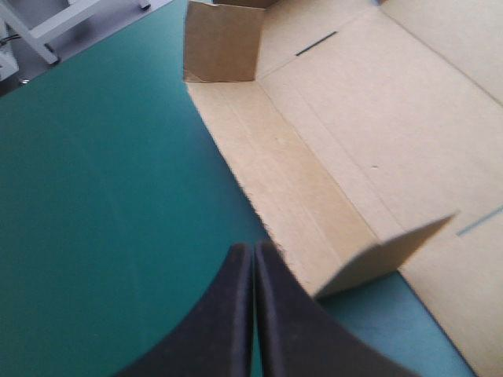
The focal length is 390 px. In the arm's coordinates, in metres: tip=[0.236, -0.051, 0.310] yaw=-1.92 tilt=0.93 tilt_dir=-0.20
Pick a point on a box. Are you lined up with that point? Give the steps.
Box: pixel (370, 133)
Going straight down, the gripper lands at: (316, 356)
Gap right in the picture ≈ 0.082 m
Gap up in the picture ≈ 0.210 m
Picture right, in the arm's axes = (cos(yaw), sin(yaw)) = (cos(-1.92), sin(-1.92)) = (-0.342, -0.940)
Picture up, in the arm's axes = (-sin(yaw), cos(yaw)) = (0.940, -0.342)
Move = gap right · picture right + gap up · picture up = 0.082 · (-0.342, -0.940) + 0.210 · (0.940, -0.342) = (0.169, -0.149) m
New position = tip + move = (0.236, -0.051) + (0.169, -0.149) = (0.405, -0.200) m
Length of the move = √(0.169² + (-0.149)²) = 0.225 m
Lined up (within 0.02 m)? 0.225 ≥ 0.02, so no
